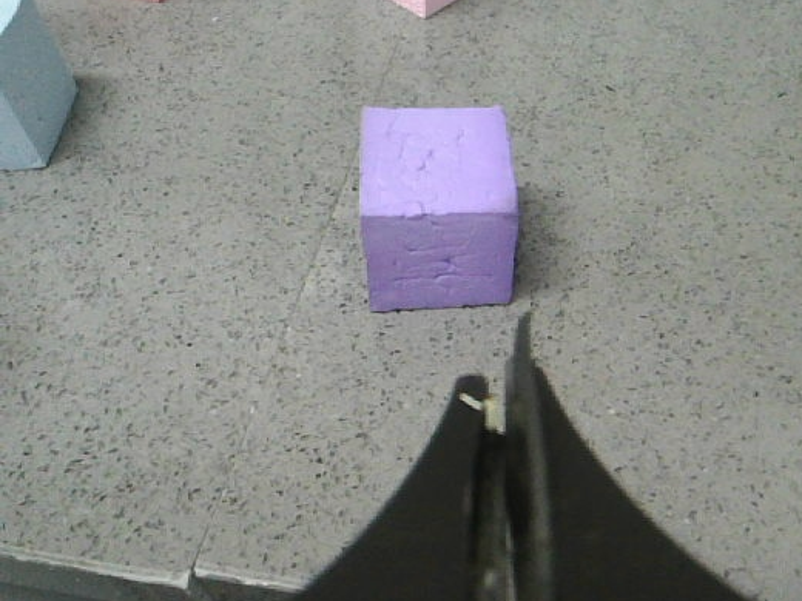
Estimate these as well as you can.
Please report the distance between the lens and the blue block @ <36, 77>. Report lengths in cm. 35.8
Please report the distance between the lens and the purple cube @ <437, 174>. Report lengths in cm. 28.6
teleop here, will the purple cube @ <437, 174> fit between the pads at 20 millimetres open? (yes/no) No.
